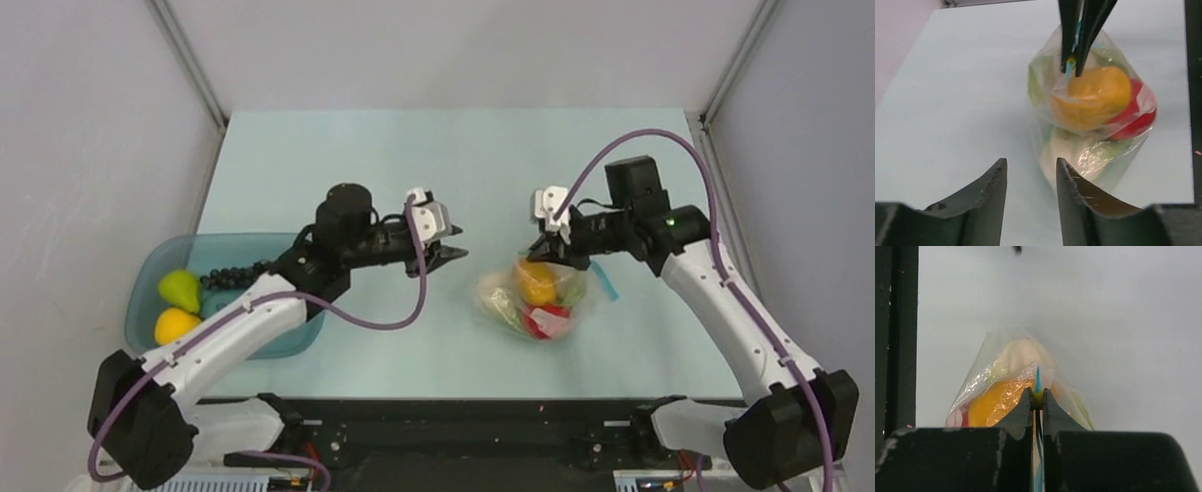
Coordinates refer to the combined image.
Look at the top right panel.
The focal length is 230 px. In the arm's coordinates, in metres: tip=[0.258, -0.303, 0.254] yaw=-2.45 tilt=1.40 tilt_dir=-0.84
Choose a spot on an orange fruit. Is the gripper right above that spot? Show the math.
Orange fruit: pixel (1091, 96)
Where the gripper would land: (1074, 218)
Offset right in the image: about 0.045 m
Offset up in the image: about 0.082 m
Image right, in the arm's axes = (cos(yaw), sin(yaw)) = (cos(-2.45), sin(-2.45)) = (-0.770, -0.638)
Image up, in the arm's axes = (-sin(yaw), cos(yaw)) = (0.638, -0.770)
Move = offset right * image right + offset up * image up = 0.045 * (-0.770, -0.638) + 0.082 * (0.638, -0.770) = (0.018, -0.092) m
Target = tip + move = (0.258, -0.303) + (0.018, -0.092) = (0.276, -0.395) m
Length of the move = sqrt(0.018^2 + (-0.092)^2) = 0.094 m
Lined up (within 0.02 m)? 0.094 >= 0.02, so no
